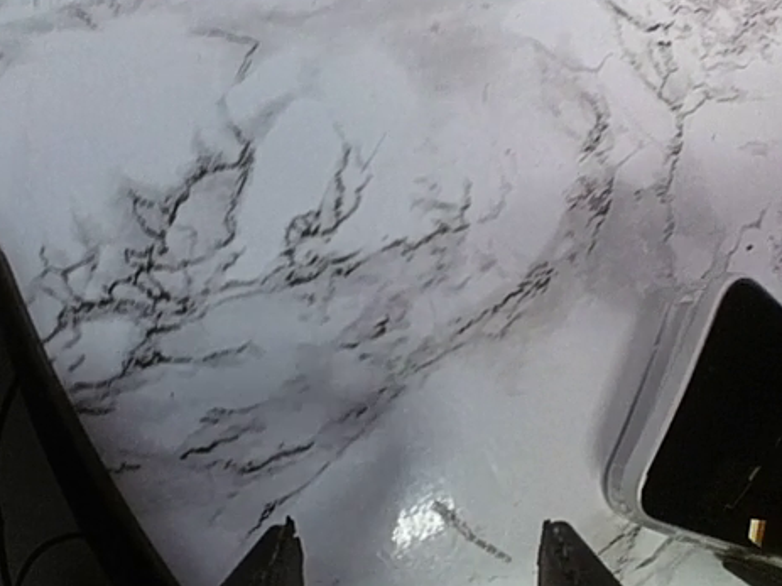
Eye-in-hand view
The Euclidean distance from the gripper fingertips to the phone near (750, 446) is 11.1 cm.
